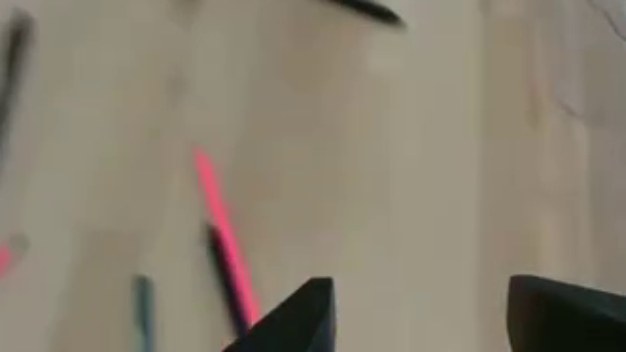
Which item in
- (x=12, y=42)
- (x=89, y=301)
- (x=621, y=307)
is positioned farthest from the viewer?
(x=12, y=42)

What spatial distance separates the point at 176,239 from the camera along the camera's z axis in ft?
1.437

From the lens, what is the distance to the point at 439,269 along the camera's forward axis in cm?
44.0

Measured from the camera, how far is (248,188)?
0.459 metres

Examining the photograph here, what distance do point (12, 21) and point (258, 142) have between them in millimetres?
217

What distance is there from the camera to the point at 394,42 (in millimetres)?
528

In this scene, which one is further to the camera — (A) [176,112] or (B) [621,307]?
(A) [176,112]

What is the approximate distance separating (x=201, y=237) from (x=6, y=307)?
129 mm

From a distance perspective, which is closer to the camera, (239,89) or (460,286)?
(460,286)

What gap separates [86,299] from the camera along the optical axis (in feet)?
1.363

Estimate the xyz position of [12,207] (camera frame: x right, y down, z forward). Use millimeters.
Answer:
(-205, 22, 441)

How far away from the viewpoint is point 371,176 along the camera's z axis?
470mm

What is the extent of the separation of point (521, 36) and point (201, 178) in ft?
1.008

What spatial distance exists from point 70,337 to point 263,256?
133 mm

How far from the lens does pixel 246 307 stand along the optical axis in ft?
1.362

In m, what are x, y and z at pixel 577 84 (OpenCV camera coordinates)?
(0.233, -0.081, 0.523)

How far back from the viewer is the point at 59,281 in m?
0.420

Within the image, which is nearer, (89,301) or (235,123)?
(89,301)

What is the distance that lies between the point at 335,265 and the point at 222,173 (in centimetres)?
10.9

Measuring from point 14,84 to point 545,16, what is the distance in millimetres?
449

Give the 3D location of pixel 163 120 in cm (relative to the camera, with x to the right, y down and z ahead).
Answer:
(-11.1, -4.2, 47.9)

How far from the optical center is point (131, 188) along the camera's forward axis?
45.3 cm

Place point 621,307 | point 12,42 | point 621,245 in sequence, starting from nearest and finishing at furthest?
point 621,307, point 621,245, point 12,42
